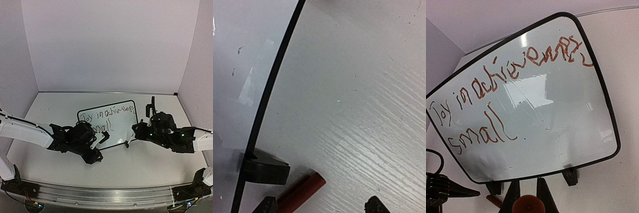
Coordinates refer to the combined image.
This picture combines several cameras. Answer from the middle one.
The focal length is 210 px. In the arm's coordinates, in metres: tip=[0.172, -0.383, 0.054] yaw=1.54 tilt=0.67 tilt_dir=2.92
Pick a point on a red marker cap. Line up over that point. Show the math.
Red marker cap: pixel (300, 195)
Spot straight below the gripper: (314, 185)
Offset right in the image ≈ -0.010 m
Offset up in the image ≈ -0.007 m
Image right, in the arm's axes = (cos(yaw), sin(yaw)) = (cos(1.54), sin(1.54)) = (0.031, 1.000)
Image up, in the arm's axes = (-sin(yaw), cos(yaw)) = (-1.000, 0.031)
Move = offset right * image right + offset up * image up = -0.010 * (0.031, 1.000) + (-0.007) * (-1.000, 0.031) = (0.007, -0.010) m
Target = tip + move = (0.172, -0.383) + (0.007, -0.010) = (0.179, -0.393) m
Length of the move = sqrt(0.007^2 + (-0.010)^2) = 0.012 m
Lined up to begin with (within 0.02 m)? 0.012 < 0.02, so yes
